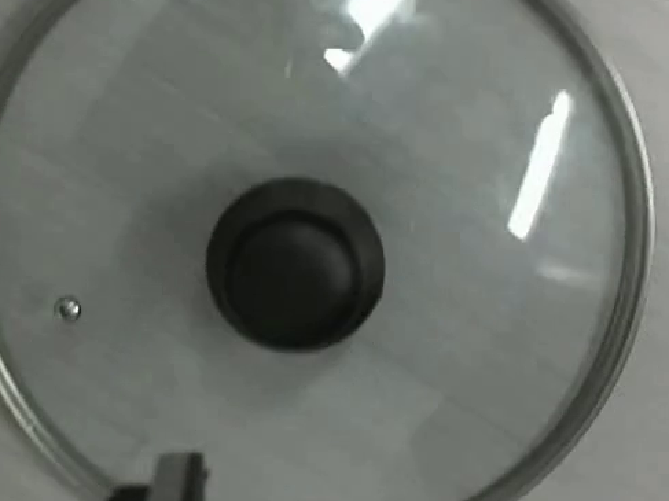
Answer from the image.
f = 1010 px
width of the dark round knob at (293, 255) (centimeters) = 5.9
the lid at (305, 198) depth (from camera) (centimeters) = 32.3
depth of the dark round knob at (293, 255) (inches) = 12.5
